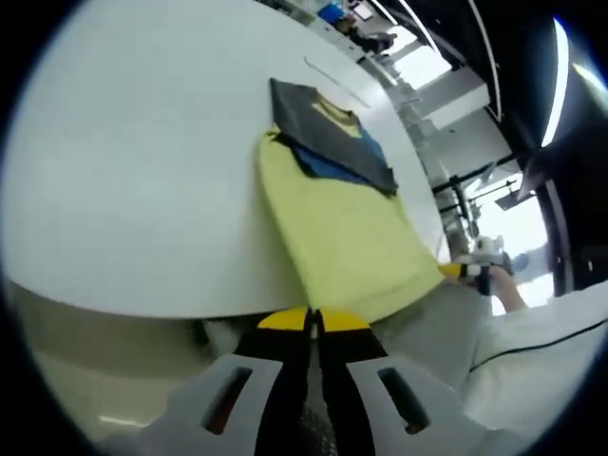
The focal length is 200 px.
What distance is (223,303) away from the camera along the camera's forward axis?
146 millimetres

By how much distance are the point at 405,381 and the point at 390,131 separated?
31.88 inches

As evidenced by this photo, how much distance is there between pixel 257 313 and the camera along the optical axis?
6.43 inches

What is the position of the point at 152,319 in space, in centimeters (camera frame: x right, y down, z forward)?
(-11.9, 7.2, 10.2)

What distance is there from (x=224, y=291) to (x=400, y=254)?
28.7cm

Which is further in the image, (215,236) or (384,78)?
(384,78)

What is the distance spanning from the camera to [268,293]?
17.6 cm

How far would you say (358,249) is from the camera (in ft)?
0.873

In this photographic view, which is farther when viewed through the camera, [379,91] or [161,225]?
[379,91]

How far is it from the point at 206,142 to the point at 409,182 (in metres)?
0.600

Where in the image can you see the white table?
(133, 171)

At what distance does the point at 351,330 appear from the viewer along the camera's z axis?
86mm

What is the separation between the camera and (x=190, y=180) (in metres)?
0.159

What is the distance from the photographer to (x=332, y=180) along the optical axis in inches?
11.75

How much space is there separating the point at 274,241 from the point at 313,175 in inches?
4.70

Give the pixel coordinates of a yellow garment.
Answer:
(342, 233)

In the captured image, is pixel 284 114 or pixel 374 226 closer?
pixel 284 114

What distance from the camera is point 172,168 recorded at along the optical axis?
0.148m

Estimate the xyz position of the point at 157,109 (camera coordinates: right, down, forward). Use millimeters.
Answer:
(-169, -124, 144)
